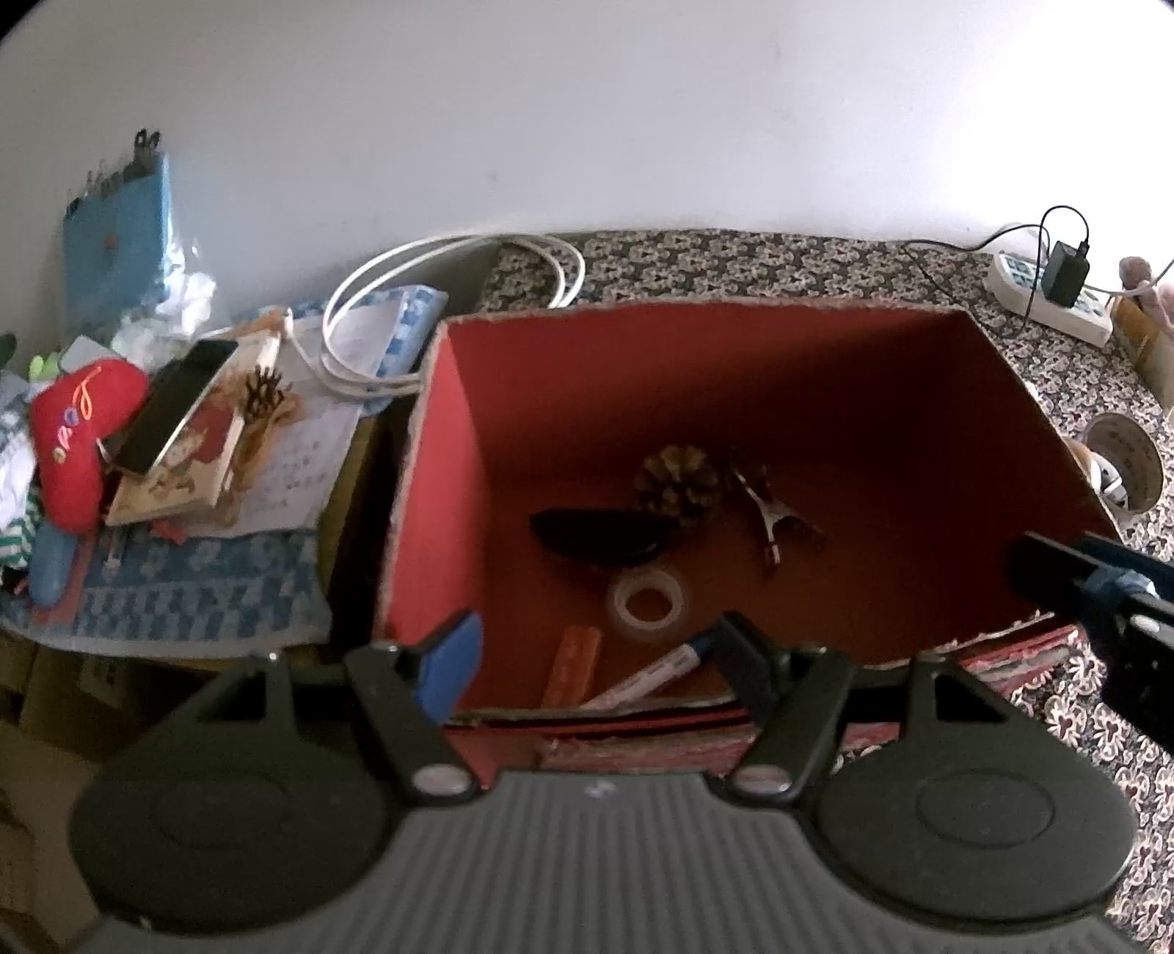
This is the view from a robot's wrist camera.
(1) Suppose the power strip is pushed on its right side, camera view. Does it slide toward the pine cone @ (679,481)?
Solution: Yes
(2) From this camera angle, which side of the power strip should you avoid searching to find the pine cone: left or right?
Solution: Right
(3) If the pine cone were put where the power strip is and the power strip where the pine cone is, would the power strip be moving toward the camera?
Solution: Yes
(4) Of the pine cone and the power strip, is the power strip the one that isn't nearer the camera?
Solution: Yes
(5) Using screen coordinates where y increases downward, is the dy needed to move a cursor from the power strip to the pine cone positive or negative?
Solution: Positive
